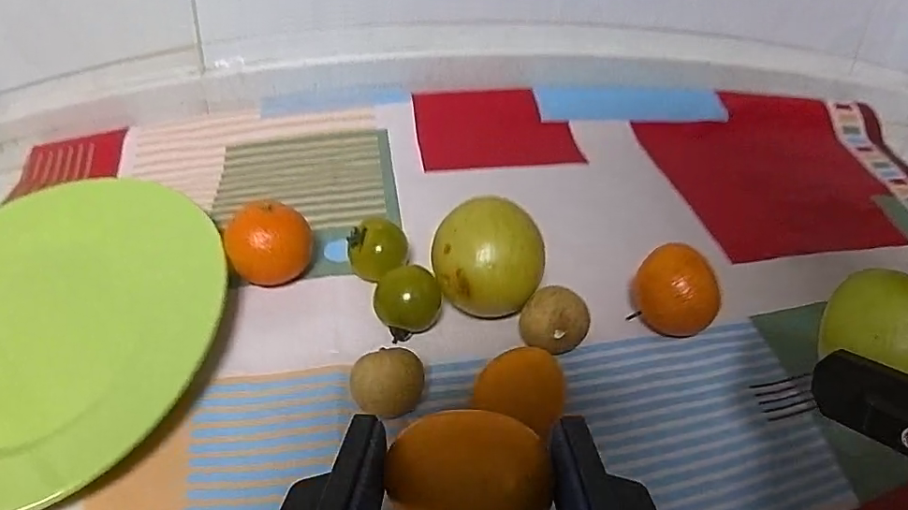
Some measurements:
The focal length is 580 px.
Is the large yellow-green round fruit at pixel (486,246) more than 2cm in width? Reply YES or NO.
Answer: YES
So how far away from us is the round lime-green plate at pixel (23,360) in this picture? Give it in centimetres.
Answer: 20.9cm or so.
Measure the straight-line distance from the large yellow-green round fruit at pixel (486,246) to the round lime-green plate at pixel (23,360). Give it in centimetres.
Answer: Roughly 22.1cm in a straight line.
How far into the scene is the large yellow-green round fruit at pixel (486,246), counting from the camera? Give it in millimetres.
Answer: Around 227mm.
